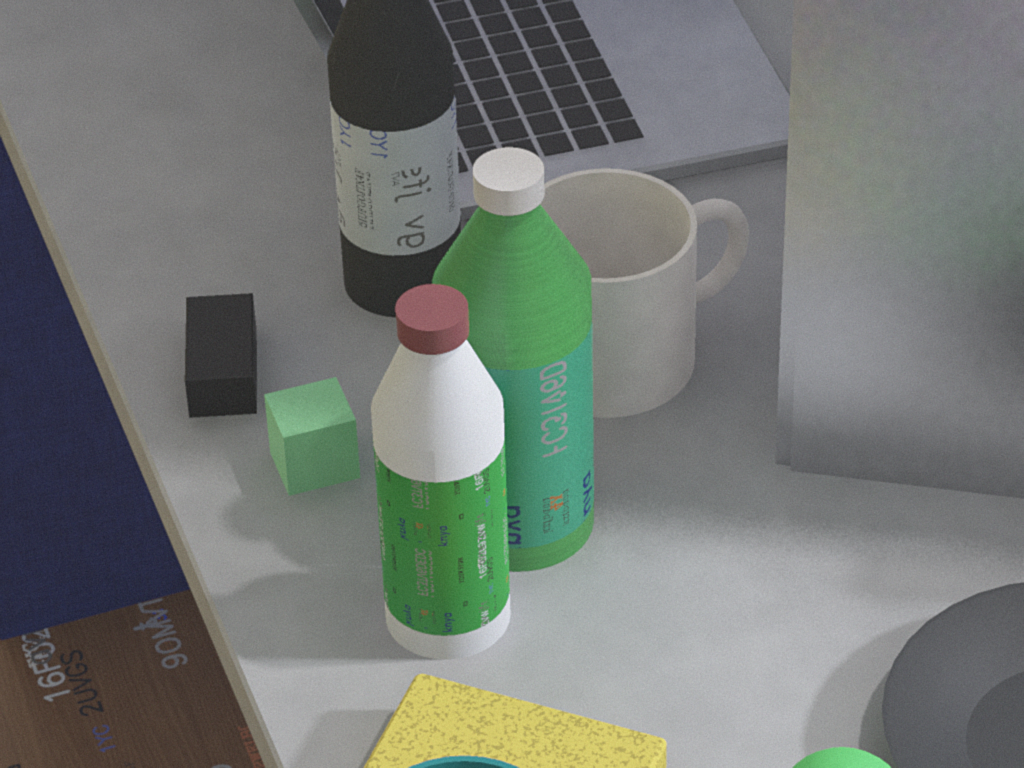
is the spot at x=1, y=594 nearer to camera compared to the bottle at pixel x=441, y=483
No
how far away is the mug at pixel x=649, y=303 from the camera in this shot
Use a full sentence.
The camera is separated from the mug at pixel x=649, y=303 by 1.51 metres.
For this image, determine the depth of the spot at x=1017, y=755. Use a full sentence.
The z-distance from the camera to the spot at x=1017, y=755 is 1.38 metres.
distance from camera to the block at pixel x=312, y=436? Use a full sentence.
The camera sees the block at pixel x=312, y=436 at a depth of 1.50 metres.
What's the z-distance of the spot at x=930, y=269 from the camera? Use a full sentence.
The depth of the spot at x=930, y=269 is 1.43 metres.
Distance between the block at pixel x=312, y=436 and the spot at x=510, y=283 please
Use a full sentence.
The spot at x=510, y=283 lies at a distance from the block at pixel x=312, y=436 of about 0.17 metres.
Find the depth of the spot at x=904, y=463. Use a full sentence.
The distance between the lens and the spot at x=904, y=463 is 1.51 metres.
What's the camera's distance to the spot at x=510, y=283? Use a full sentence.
The spot at x=510, y=283 appears at a camera distance of 1.38 metres.
